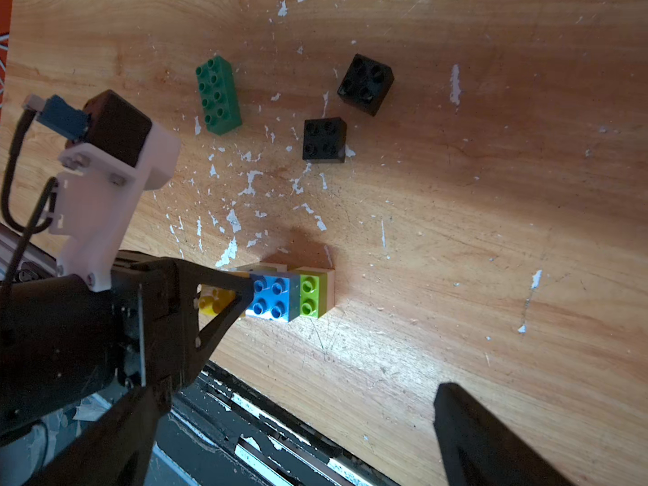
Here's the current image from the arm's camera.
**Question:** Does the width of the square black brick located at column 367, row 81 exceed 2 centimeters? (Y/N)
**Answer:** Y

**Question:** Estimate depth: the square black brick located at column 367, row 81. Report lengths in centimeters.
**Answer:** 23.7

